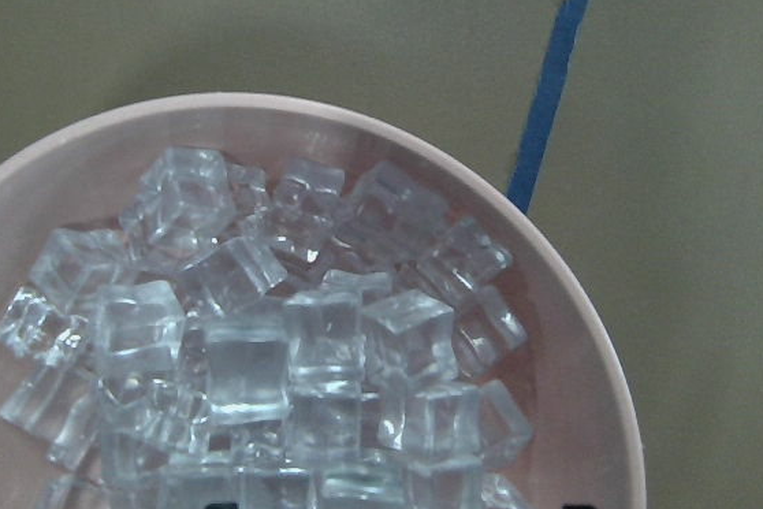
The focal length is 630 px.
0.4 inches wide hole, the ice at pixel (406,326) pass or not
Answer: No
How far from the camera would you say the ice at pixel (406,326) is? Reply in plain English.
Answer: The z-distance from the camera to the ice at pixel (406,326) is 7.3 inches.
